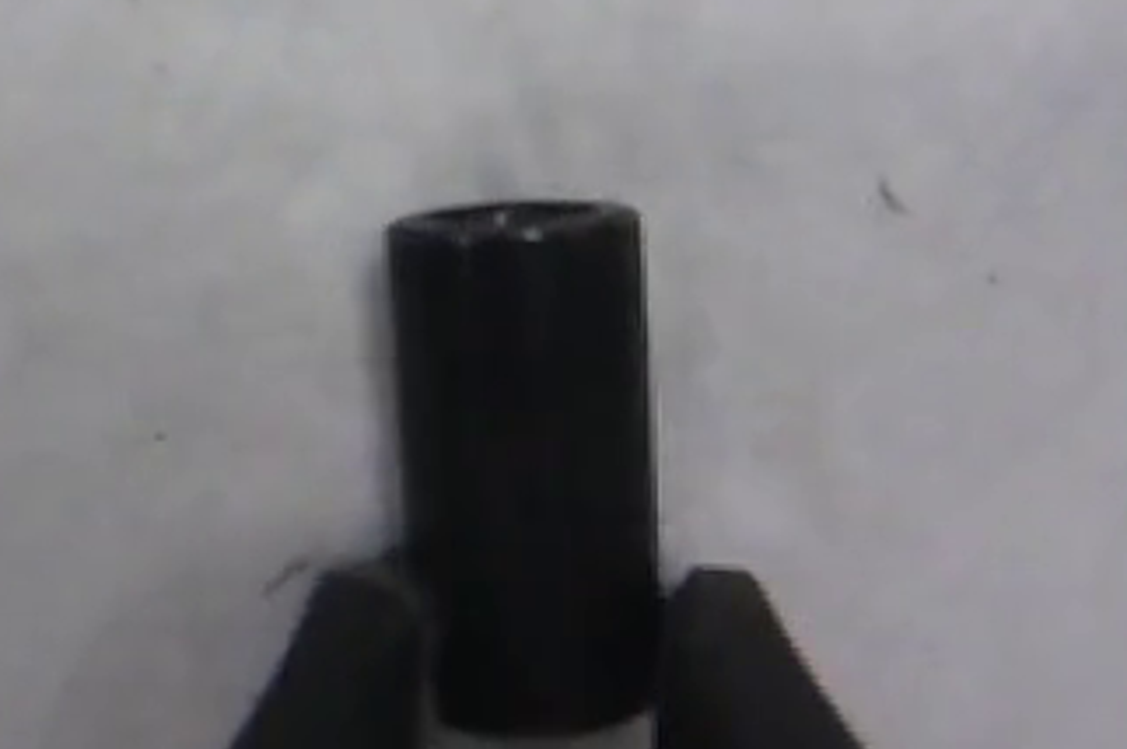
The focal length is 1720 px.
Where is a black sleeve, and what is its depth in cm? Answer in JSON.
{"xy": [516, 435], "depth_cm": 11.2}
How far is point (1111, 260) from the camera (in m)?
0.133
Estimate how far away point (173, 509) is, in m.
0.121
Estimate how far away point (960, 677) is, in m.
0.134
